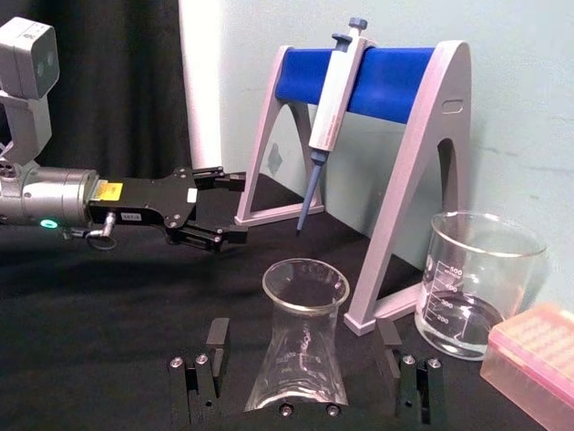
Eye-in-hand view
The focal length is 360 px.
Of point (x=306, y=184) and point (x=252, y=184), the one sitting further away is point (x=306, y=184).
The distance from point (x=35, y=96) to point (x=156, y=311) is 23.4 cm.
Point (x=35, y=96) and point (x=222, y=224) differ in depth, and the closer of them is point (x=35, y=96).
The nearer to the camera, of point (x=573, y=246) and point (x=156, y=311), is point (x=573, y=246).
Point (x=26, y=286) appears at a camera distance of 41.8 cm.
